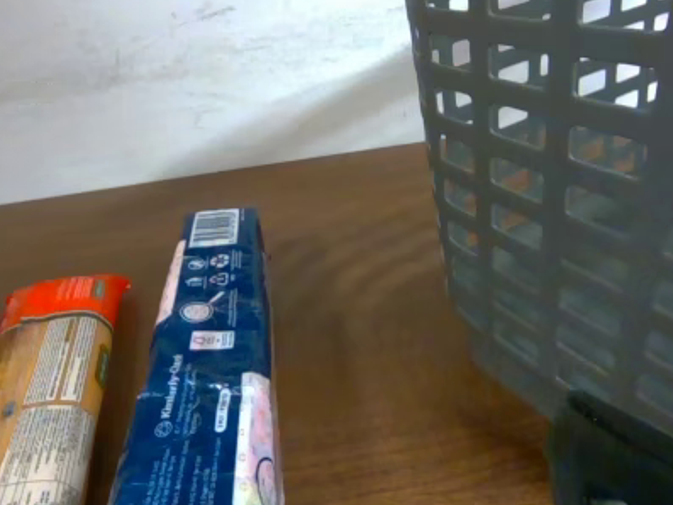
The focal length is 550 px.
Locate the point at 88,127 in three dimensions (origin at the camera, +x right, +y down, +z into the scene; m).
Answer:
(-0.270, -0.136, 0.569)

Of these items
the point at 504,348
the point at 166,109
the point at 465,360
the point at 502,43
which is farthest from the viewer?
the point at 166,109

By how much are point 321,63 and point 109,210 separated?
271 millimetres

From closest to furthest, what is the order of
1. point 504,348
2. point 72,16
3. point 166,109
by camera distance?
1. point 504,348
2. point 72,16
3. point 166,109

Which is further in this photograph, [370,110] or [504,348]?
[370,110]

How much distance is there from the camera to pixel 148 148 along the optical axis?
1.940 feet

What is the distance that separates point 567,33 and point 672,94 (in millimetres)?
36

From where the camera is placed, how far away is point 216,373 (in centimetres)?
25.1

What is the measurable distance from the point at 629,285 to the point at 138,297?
0.337 m

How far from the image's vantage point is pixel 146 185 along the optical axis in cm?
60.1

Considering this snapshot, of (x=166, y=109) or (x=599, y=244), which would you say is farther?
(x=166, y=109)

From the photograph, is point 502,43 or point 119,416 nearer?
point 502,43

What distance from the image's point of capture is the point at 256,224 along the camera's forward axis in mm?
360

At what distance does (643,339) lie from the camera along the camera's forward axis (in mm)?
211

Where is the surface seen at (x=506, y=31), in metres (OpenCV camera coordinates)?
(0.057, -0.076, 0.193)

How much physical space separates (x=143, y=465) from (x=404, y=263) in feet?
0.865

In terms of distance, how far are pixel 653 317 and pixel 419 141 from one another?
0.452 metres

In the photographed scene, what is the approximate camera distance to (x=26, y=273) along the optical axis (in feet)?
1.524

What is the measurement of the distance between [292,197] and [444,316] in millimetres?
223

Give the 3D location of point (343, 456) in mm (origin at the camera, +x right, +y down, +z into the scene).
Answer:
(3, 105, 290)

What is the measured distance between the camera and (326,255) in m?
0.449

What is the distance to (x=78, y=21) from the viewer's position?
1.681ft

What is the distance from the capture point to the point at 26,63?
0.525 metres
